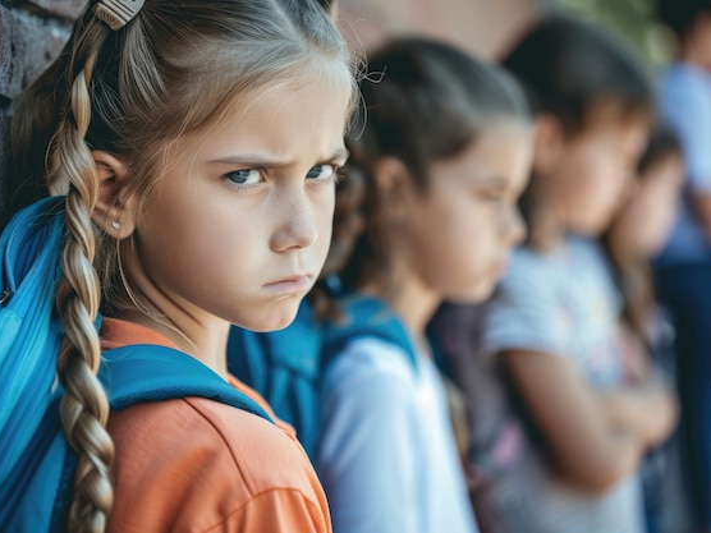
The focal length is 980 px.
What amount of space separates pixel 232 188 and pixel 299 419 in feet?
2.37

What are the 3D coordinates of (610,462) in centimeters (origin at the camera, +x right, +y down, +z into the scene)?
(71, 55, 274)

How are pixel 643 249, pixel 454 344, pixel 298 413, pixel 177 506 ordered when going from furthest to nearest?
pixel 643 249
pixel 454 344
pixel 298 413
pixel 177 506

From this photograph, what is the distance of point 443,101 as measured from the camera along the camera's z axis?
7.28 feet

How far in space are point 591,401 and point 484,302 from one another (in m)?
0.41

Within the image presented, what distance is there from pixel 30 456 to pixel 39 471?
0.11 feet

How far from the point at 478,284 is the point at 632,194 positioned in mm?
1597

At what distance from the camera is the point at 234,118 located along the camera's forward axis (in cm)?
117

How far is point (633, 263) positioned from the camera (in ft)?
11.6

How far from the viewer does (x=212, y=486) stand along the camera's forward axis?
1.05m

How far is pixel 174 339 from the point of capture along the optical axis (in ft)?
4.18

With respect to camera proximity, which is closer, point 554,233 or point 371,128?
point 371,128

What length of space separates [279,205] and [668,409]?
2348mm

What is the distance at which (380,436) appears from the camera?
5.97 ft

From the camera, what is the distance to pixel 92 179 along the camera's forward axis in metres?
1.13

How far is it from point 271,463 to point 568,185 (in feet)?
6.92

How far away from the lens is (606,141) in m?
3.05

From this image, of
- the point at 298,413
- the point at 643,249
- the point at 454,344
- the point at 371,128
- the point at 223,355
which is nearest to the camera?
the point at 223,355

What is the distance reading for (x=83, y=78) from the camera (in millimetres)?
1132

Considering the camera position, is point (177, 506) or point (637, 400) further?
point (637, 400)

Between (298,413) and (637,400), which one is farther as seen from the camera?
(637,400)

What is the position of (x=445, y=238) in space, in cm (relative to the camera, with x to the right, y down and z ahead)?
(20, -6, 218)

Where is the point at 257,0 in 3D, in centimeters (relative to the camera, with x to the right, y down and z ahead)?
(-12, -33, 121)
